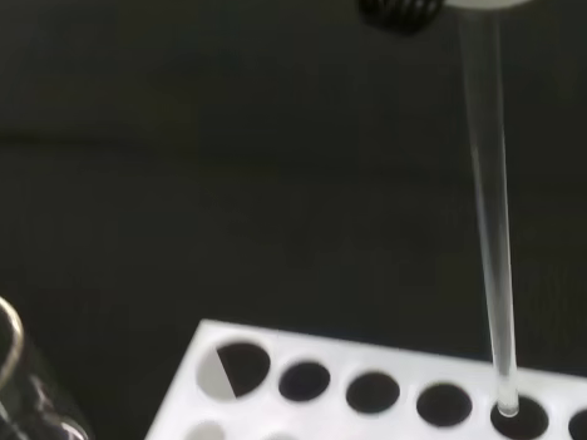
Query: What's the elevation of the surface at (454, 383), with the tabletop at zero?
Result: Roughly 8.8 cm
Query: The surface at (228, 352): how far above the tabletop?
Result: Roughly 7.8 cm
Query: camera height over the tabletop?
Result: Roughly 34.9 cm
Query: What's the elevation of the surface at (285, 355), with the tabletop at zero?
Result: Roughly 8.7 cm
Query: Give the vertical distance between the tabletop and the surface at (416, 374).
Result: Roughly 8.8 cm
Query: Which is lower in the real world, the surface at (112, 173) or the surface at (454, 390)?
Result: The surface at (112, 173)
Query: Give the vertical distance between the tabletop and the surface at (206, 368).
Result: Roughly 8.0 cm
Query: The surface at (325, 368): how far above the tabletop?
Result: Roughly 8.4 cm
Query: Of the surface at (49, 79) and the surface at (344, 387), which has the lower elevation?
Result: The surface at (49, 79)
